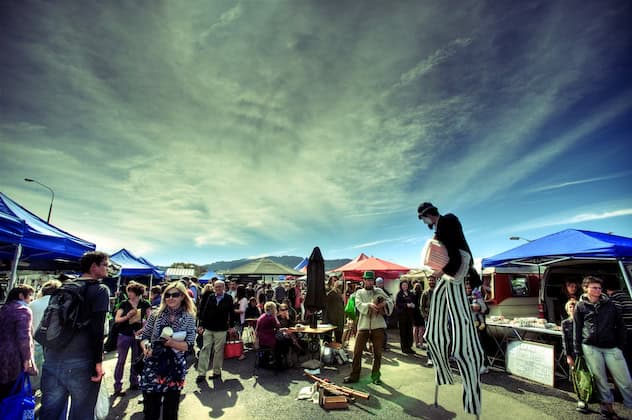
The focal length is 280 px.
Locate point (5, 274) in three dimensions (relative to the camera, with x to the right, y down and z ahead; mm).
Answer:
(-9867, 2050, 8820)

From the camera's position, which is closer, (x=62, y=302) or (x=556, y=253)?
(x=62, y=302)

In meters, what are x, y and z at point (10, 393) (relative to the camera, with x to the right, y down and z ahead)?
(-3.31, 1.99, 3.00)

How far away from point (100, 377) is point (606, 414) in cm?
695

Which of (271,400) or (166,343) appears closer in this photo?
(166,343)

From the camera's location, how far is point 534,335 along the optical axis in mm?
7004

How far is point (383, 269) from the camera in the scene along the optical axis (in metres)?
13.4

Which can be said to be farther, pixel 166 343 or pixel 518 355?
pixel 518 355

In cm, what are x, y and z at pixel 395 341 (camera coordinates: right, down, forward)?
(280, 463, 977)

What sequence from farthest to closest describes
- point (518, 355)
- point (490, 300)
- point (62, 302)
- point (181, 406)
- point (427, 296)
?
point (490, 300) > point (427, 296) > point (518, 355) > point (181, 406) > point (62, 302)

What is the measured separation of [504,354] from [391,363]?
2699 mm

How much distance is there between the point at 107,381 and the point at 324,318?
568 cm

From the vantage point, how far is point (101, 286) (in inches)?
115

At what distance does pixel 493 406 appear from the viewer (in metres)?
4.59

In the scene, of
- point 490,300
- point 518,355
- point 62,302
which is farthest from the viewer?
point 490,300

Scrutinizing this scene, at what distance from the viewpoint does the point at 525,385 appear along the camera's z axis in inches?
221

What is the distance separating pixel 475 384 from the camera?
2732 millimetres

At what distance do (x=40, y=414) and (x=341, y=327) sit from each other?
7.38m

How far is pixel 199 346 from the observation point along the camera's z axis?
8617mm

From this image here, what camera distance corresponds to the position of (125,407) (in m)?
4.50

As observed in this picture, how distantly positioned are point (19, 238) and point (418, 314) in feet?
30.9

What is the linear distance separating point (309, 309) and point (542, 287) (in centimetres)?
754

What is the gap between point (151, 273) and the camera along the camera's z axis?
50.8 ft
